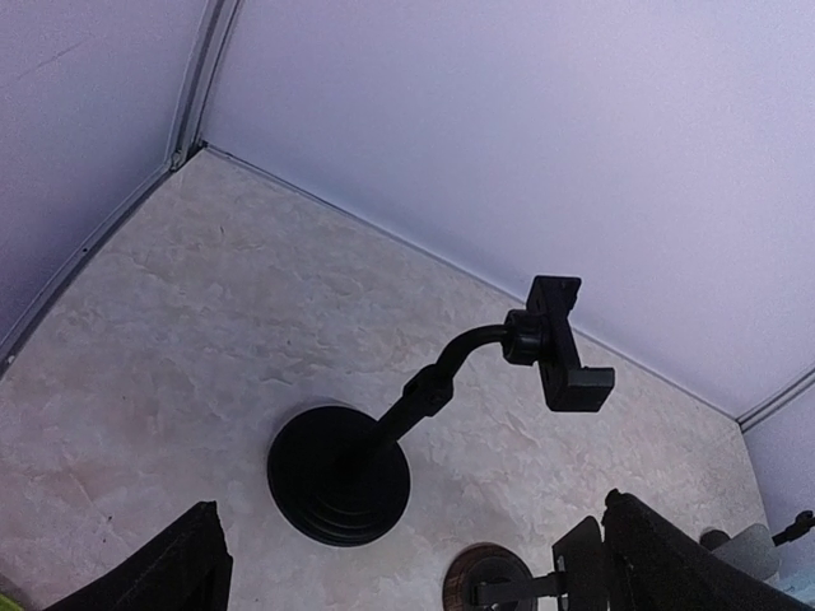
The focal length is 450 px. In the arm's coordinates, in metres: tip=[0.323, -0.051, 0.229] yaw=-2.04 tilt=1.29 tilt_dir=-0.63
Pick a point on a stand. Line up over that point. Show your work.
Stand: at (338, 471)
Spot straight below the gripper: (245, 603)
Offset right in the picture ≈ 0.051 m
Offset up in the picture ≈ 0.105 m
Picture right, in the arm's axes = (cos(yaw), sin(yaw)) = (cos(-2.04), sin(-2.04)) = (-0.452, -0.892)
Picture up, in the arm's axes = (-sin(yaw), cos(yaw)) = (0.892, -0.452)
Move = offset right × picture right + offset up × picture up = 0.051 × (-0.452, -0.892) + 0.105 × (0.892, -0.452) = (0.071, -0.093) m
New position = tip + move = (0.323, -0.051) + (0.071, -0.093) = (0.394, -0.144) m
Length of the move = √(0.071² + (-0.093)²) = 0.117 m
Lined up before moving (within 0.02 m)? 0.117 ≥ 0.02, so no
